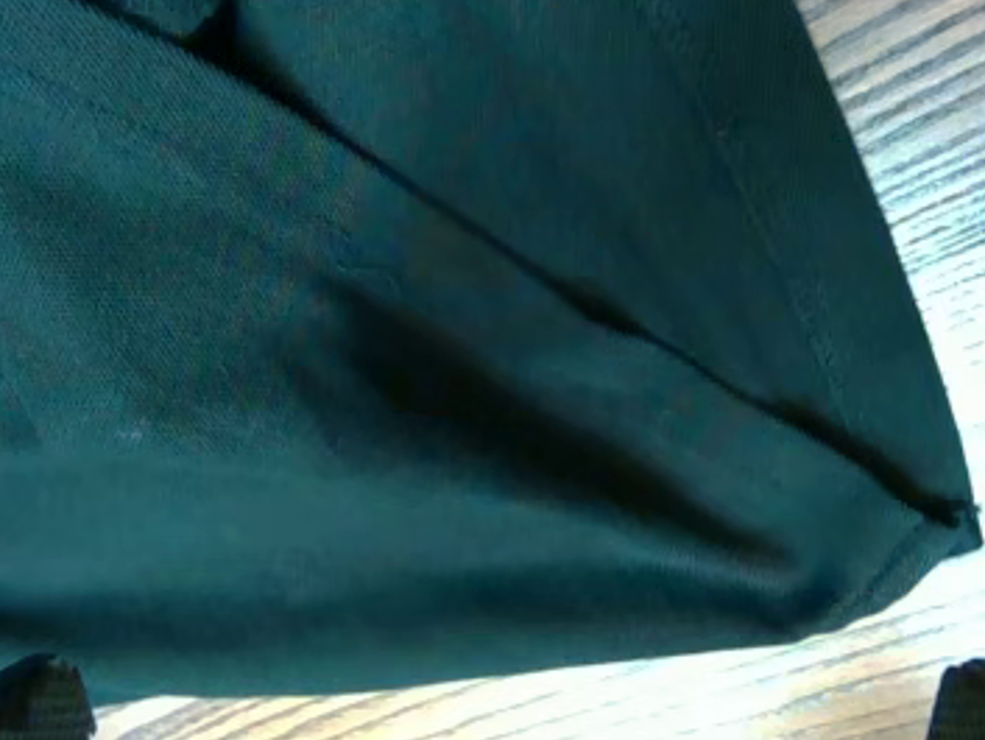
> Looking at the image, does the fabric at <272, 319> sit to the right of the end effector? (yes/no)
no
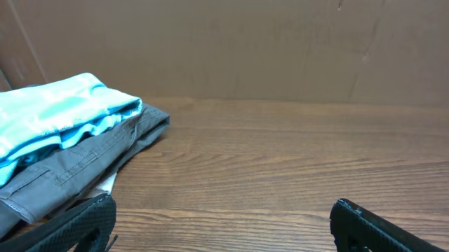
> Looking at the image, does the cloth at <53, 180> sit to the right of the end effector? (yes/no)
no
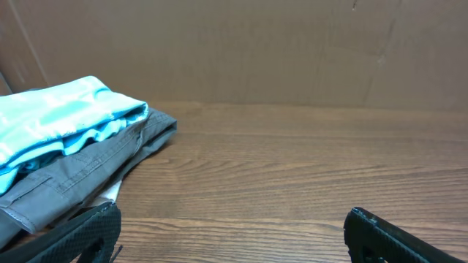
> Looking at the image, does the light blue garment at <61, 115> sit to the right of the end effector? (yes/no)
no
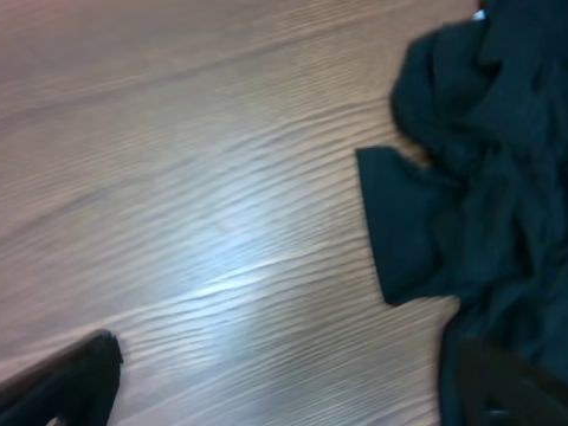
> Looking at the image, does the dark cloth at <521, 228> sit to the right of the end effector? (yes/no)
yes
